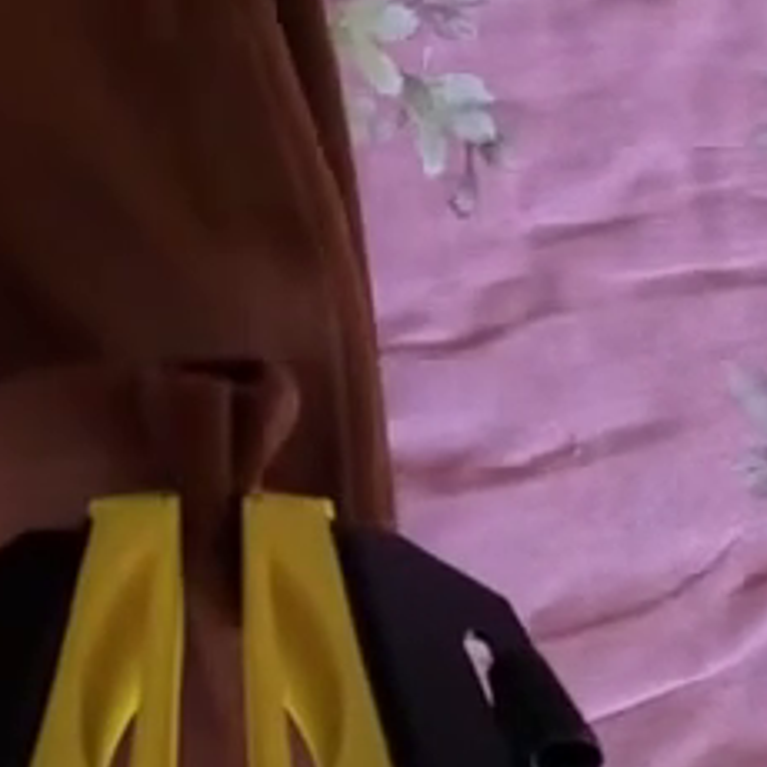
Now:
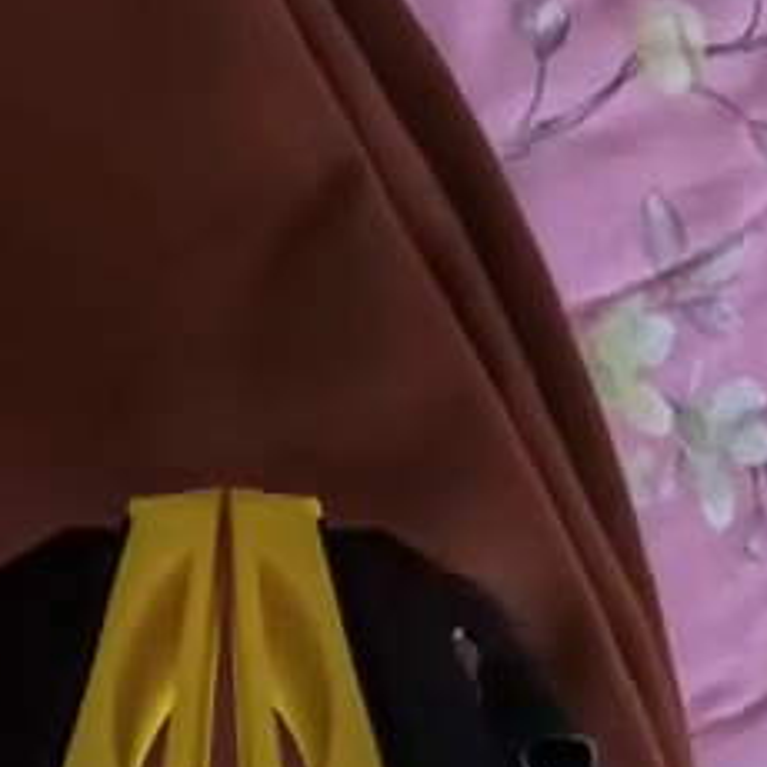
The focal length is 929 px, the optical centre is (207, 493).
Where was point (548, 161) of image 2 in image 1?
out of view
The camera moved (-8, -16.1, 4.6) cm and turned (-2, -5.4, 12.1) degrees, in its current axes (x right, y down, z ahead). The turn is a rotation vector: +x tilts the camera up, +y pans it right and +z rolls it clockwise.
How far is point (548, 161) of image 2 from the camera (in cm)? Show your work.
In image 1: out of view, so can't triangulate
Depth: about 27.6 cm
